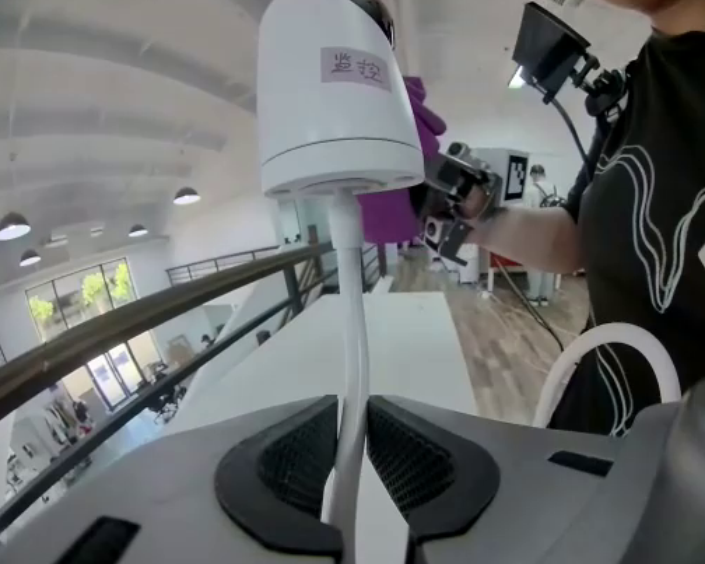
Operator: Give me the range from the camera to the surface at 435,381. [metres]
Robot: ~0.438 m
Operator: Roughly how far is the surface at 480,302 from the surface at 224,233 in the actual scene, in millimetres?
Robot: ~6266 mm
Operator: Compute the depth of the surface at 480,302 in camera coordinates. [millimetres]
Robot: ~2695 mm
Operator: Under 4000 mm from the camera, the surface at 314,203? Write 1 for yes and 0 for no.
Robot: 0
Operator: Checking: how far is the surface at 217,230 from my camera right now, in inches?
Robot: ~213.5 in
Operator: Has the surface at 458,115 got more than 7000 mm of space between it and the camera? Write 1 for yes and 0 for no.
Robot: 0
